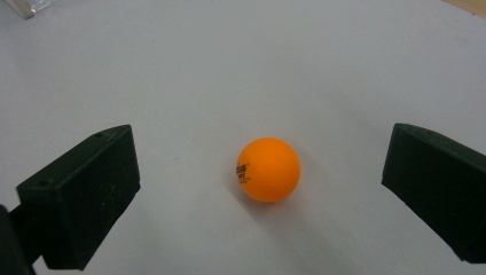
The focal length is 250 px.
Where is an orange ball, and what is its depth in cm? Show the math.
Pixel: (268, 163)
Endpoints: (268, 138), (268, 202)
Span in the image = 202 - 138 = 64 px
Real span: about 3.8 cm
Distance from the camera = focal length * real span / span in the image = 250 * 3.8 / 64 = 14.8 cm
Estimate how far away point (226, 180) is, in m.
0.176
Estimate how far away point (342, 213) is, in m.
0.161
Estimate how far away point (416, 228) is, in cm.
15.5
